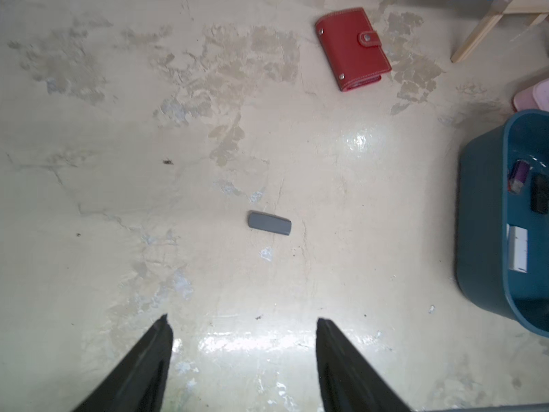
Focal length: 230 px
**Quick check: how far is pixel x=178, y=275 from pixel x=455, y=81? Report lengths in cm.**
approximately 49cm

**Farther one, pixel x=178, y=275 or pixel x=413, y=99?**
pixel x=413, y=99

**Pixel x=455, y=81: less than 30cm from camera?**
nope

**Is pixel x=14, y=55 farther from the camera than pixel x=143, y=355?**
yep

**From the camera, how far is pixel x=270, y=166? Report lengths in cm.**
approximately 31cm

**What's the depth to pixel x=263, y=280? Report lengths in cm.**
approximately 29cm

